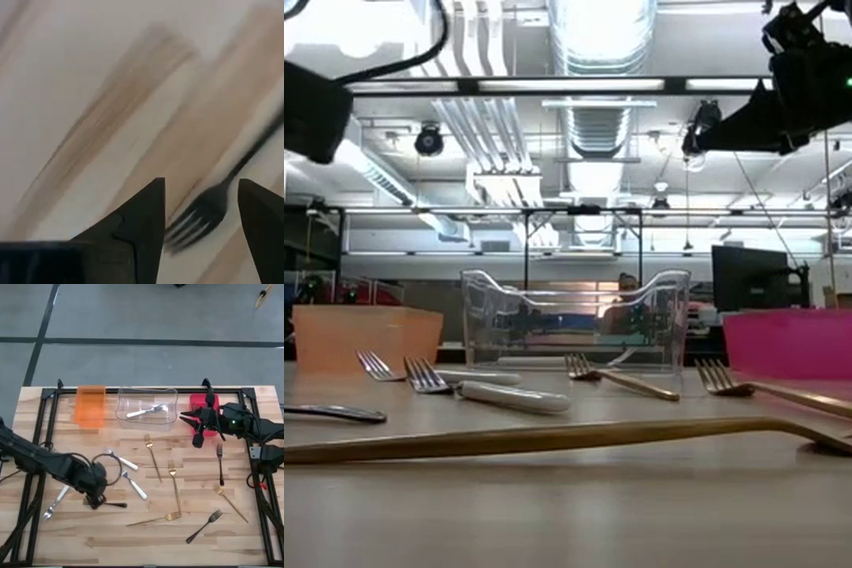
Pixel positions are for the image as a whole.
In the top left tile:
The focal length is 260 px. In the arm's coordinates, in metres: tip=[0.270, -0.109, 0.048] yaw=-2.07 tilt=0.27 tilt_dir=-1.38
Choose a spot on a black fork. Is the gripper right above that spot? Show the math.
Black fork: at (214, 200)
Spot straight below the gripper: (179, 160)
Offset right in the picture ≈ 0.024 m
Offset up in the picture ≈ -0.029 m
Picture right, in the arm's axes = (cos(yaw), sin(yaw)) = (cos(-2.07), sin(-2.07)) = (-0.479, -0.878)
Picture up, in the arm's axes = (-sin(yaw), cos(yaw)) = (0.878, -0.479)
Move = offset right × picture right + offset up × picture up = 0.024 × (-0.479, -0.878) + (-0.029) × (0.878, -0.479) = (-0.037, -0.007) m
Goal = tip + move = (0.270, -0.109) + (-0.037, -0.007) = (0.233, -0.116) m
Length of the move = √((-0.037)² + (-0.007)²) = 0.038 m
Lined up (within 0.02 m)? 0.038 ≥ 0.02, so no
